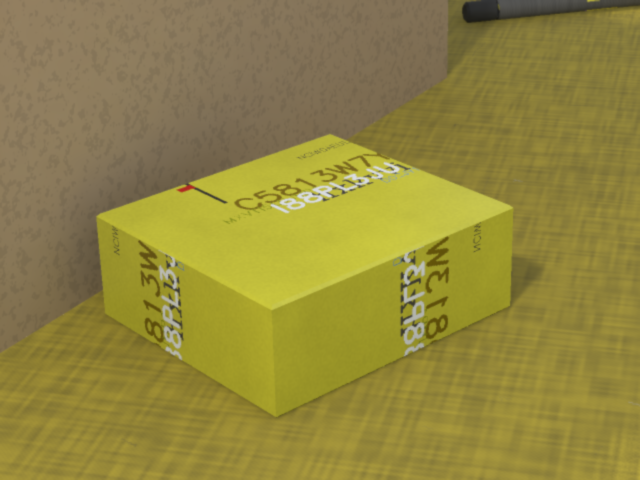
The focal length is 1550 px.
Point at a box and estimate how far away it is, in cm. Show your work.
Pixel: (305, 268)
Edge pixels: (138, 332), (507, 205)
Size in pixels = √((507 − 138)² + (332 − 205)²) = 390 px
Real size ≈ 10.1 cm
Distance = focal length × real size ÷ size in pixels = 1550 × 10.1 ÷ 390 = 40.1 cm
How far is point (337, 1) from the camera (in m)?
0.50
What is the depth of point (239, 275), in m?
0.37
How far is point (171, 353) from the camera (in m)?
0.40
